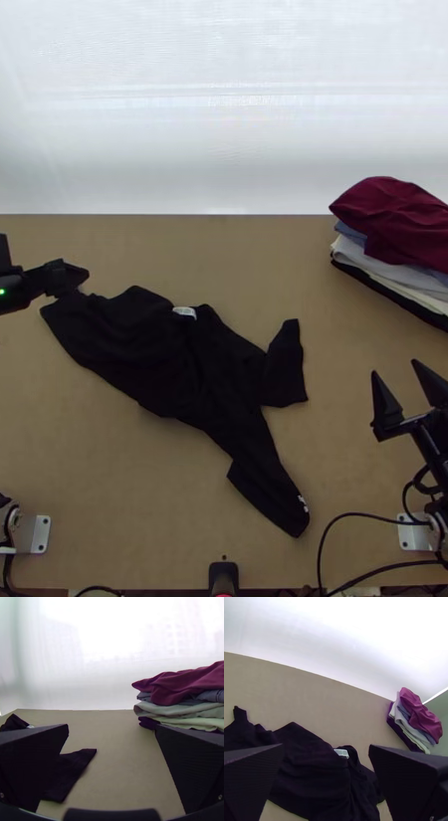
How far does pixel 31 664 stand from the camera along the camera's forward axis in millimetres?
747

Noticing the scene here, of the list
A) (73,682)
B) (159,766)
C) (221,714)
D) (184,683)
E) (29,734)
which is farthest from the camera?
(73,682)

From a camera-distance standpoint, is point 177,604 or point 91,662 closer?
point 177,604

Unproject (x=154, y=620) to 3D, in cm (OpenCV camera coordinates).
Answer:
(17.8, -36.4, 49.1)

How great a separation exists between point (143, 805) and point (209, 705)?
0.220 metres

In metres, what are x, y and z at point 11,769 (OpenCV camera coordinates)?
(-0.045, 0.029, 0.048)

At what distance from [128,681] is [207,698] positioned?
41.1 centimetres

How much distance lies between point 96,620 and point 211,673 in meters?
0.531

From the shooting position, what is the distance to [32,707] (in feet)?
2.837

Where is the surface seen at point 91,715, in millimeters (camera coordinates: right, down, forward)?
(-85, 27, 589)

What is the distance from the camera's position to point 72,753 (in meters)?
0.316

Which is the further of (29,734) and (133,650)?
(133,650)

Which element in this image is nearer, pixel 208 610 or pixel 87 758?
pixel 87 758

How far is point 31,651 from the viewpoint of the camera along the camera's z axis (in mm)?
714

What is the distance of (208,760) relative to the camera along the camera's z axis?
0.049 metres

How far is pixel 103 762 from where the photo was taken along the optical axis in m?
0.307

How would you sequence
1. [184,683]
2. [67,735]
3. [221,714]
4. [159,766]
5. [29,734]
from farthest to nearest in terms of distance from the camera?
[184,683], [159,766], [221,714], [67,735], [29,734]

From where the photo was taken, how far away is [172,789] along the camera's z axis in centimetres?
20.0

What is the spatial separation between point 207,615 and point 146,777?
64.8cm

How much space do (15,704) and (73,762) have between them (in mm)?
926

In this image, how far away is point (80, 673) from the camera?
0.672m

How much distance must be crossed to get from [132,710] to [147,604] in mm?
460

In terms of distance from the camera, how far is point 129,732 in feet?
1.363
